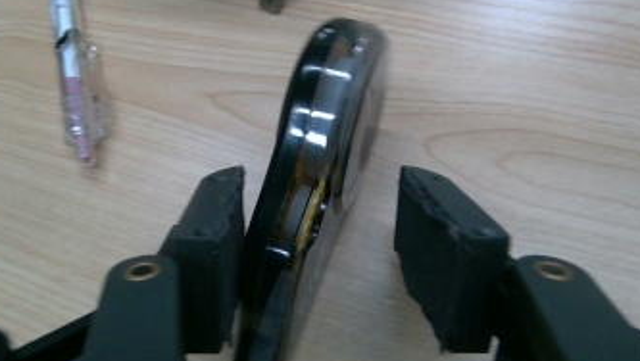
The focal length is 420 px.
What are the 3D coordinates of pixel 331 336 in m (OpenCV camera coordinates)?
(0.003, 0.041, 0.109)

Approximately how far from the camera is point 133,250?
0.124m

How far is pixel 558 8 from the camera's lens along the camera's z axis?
0.155 metres

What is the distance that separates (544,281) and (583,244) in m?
0.060

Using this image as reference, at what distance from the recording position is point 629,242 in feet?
0.377

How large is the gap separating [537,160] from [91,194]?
0.462 ft

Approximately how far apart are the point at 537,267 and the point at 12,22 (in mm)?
225

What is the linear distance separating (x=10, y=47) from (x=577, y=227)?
22.4 cm

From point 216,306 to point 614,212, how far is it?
0.109 m

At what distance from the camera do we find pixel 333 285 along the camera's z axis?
4.54 inches

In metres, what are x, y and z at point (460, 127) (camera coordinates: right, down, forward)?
(0.044, -0.017, 0.135)

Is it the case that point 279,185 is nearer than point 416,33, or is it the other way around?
point 279,185

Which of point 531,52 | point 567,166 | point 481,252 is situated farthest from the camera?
point 531,52

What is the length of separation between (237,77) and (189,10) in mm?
46

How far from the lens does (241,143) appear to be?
0.139 m

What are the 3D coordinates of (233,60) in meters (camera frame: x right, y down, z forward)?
(-0.033, -0.046, 0.156)

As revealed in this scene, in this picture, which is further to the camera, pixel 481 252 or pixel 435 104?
pixel 435 104

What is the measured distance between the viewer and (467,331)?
75 mm

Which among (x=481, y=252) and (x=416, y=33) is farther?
(x=416, y=33)

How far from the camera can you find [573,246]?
0.115 meters

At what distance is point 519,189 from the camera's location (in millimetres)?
124

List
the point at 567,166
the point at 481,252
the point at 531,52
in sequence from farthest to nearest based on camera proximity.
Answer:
the point at 531,52 > the point at 567,166 > the point at 481,252

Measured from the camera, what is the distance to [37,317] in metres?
0.117
